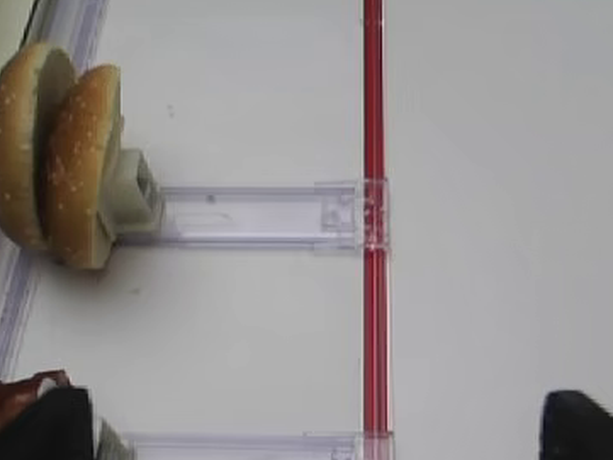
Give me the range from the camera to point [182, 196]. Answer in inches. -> 16.2in.
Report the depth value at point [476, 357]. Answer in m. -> 0.356m.
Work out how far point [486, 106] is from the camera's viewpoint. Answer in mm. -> 434mm.
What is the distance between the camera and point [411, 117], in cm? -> 43.2cm.
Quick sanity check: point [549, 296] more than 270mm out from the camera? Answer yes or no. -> Yes.
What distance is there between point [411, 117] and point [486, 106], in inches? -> 1.6in.
